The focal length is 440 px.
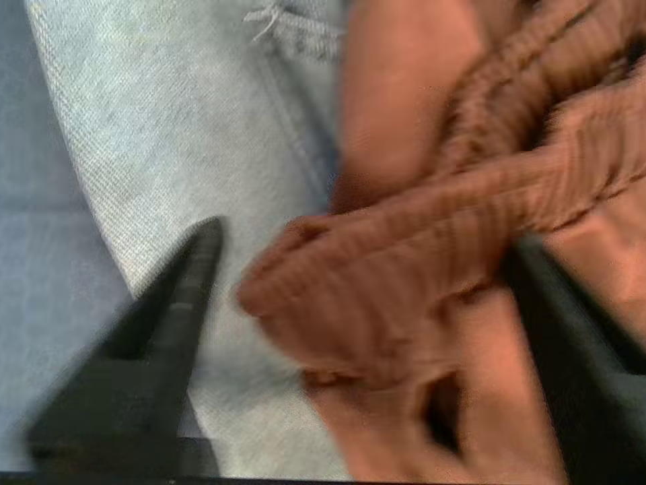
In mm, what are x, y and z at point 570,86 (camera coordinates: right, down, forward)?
(55, -34, 96)

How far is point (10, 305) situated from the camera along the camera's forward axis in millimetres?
139

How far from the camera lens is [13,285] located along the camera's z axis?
13.8 centimetres

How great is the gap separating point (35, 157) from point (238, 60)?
0.233 feet

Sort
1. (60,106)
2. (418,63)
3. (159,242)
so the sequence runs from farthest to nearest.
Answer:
(159,242)
(60,106)
(418,63)

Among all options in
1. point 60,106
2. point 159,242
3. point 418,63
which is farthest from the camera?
point 159,242

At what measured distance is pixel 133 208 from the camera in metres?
0.135

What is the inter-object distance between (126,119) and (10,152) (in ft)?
0.130

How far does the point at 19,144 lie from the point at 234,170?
66 millimetres

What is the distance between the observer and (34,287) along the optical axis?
0.141 meters

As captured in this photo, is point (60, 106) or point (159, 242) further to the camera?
point (159, 242)

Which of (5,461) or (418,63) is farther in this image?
(5,461)

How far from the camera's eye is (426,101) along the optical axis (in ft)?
0.312

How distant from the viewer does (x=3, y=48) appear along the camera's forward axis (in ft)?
0.434

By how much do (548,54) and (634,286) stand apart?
2.47 inches

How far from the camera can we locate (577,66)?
0.313ft

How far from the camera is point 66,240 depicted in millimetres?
143

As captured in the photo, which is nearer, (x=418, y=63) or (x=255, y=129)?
(x=418, y=63)

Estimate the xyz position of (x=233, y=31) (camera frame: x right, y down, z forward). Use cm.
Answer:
(-2.8, -6.5, 13.7)

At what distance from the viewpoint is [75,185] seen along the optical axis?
143 mm

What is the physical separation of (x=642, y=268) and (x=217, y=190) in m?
0.127

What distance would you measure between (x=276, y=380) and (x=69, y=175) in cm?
10.1

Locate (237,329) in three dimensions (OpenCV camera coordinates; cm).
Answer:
(-3.1, 3.2, 15.9)
